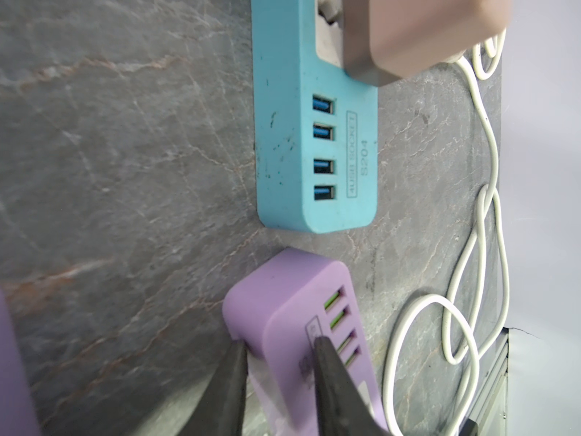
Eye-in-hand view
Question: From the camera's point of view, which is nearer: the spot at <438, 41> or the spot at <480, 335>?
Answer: The spot at <438, 41>

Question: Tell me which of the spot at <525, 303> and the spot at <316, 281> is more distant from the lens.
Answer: The spot at <525, 303>

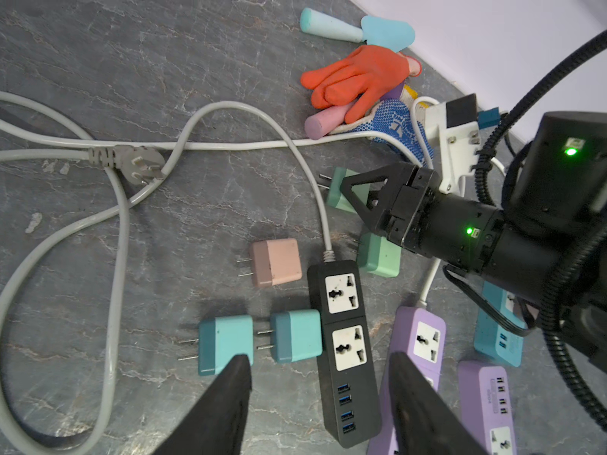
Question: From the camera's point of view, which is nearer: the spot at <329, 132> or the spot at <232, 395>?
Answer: The spot at <232, 395>

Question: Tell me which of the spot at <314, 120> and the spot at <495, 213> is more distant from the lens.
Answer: The spot at <314, 120>

